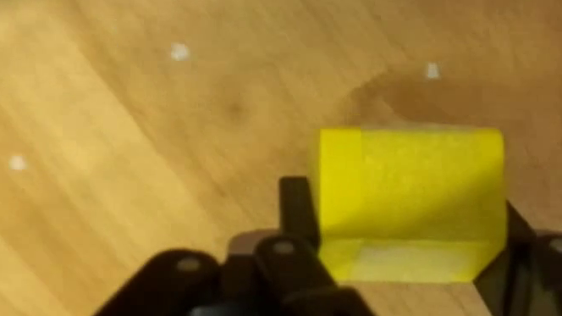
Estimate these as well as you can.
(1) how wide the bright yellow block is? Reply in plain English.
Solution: I'd estimate 4.3 cm.
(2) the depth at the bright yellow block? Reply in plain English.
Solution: About 14.0 cm from the camera.
